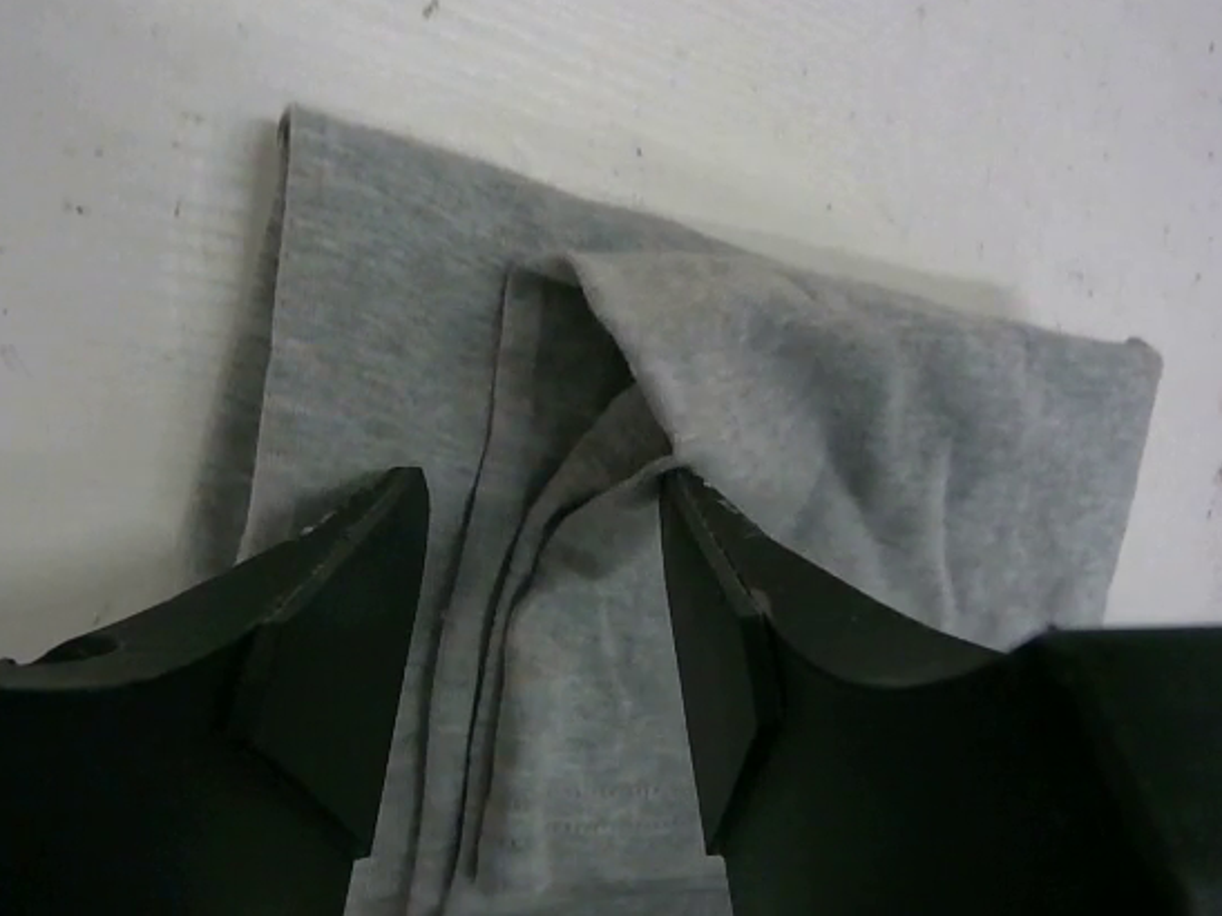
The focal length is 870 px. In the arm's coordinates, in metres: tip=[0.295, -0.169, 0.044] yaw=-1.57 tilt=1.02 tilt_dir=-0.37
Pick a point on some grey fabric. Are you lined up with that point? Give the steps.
Grey fabric: at (485, 329)
Spot straight below the gripper: (492, 483)
Gap right in the image: about -0.001 m
Gap up in the image: about 0.029 m
Image right, in the arm's axes = (cos(yaw), sin(yaw)) = (cos(-1.57), sin(-1.57)) = (0.001, -1.000)
Image up, in the arm's axes = (-sin(yaw), cos(yaw)) = (1.000, 0.001)
Move = gap right * image right + gap up * image up = -0.001 * (0.001, -1.000) + 0.029 * (1.000, 0.001) = (0.029, 0.001) m
New position = tip + move = (0.295, -0.169) + (0.029, 0.001) = (0.324, -0.168) m
Distance to move = sqrt(0.029^2 + 0.001^2) = 0.029 m
Lined up (within 0.02 m)? 0.029 >= 0.02, so no
